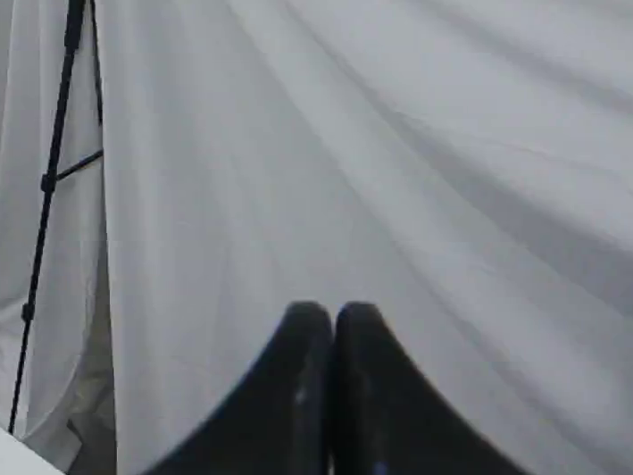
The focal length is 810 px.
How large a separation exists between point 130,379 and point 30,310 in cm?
49.4

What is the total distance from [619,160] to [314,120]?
49.1 centimetres

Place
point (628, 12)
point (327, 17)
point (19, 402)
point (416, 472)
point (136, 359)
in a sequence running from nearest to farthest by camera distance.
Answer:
point (416, 472) → point (628, 12) → point (327, 17) → point (136, 359) → point (19, 402)

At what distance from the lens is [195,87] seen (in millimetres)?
1475

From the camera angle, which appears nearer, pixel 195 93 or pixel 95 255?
pixel 195 93

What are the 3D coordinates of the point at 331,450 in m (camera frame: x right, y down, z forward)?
(0.002, 0.026, 0.104)

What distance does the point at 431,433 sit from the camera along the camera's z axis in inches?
3.18

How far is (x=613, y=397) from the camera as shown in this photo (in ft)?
3.534

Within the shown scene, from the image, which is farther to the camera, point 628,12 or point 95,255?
point 95,255

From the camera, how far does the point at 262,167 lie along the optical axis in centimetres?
142.4

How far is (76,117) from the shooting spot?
173.8 centimetres

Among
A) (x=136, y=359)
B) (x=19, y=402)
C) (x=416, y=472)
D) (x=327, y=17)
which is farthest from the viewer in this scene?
(x=19, y=402)

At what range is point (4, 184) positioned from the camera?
2.060 meters

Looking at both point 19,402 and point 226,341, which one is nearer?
point 226,341

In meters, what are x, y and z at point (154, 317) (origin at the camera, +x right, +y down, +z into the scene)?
(-0.345, 0.168, 1.759)

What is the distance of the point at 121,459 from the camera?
196.4 centimetres

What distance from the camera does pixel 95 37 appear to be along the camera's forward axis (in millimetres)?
1583

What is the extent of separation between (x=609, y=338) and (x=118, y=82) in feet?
3.282

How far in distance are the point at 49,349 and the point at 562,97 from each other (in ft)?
5.581

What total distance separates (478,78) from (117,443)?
1.364 metres

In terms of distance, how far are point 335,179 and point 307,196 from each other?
0.080m

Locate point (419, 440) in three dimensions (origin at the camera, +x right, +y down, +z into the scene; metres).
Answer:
(0.010, 0.019, 0.079)

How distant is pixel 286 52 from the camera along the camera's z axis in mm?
1288
